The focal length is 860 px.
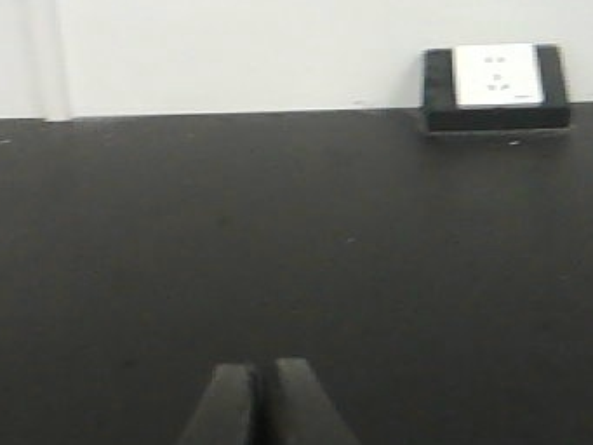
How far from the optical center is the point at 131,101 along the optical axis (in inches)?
39.53

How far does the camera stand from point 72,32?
0.97 m

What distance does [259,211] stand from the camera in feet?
2.44

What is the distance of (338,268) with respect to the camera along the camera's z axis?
0.65 m

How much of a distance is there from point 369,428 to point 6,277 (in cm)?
32.7

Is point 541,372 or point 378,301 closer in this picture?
point 541,372

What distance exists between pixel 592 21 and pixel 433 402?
592 mm

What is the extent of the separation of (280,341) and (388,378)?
7.7cm

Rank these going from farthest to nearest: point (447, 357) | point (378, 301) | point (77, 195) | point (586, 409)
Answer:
point (77, 195), point (378, 301), point (447, 357), point (586, 409)

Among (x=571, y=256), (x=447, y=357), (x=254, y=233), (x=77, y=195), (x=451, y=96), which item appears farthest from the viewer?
(x=451, y=96)

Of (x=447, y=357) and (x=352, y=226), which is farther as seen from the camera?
(x=352, y=226)

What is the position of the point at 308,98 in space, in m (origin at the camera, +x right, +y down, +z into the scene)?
(0.014, -0.144, 0.990)

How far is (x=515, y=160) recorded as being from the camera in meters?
0.82

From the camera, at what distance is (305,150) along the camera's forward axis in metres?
0.87

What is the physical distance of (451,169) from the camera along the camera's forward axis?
2.668 ft

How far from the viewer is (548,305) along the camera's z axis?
587 millimetres

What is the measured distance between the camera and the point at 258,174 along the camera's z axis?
2.693ft

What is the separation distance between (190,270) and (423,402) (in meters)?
0.23

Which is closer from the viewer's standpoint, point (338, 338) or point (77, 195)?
point (338, 338)

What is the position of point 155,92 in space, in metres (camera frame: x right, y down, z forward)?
(-0.165, -0.152, 0.998)

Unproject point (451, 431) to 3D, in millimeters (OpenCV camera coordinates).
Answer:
(83, 113, 473)

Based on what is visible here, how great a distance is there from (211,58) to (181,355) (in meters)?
0.51

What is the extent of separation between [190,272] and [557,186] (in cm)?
33.7
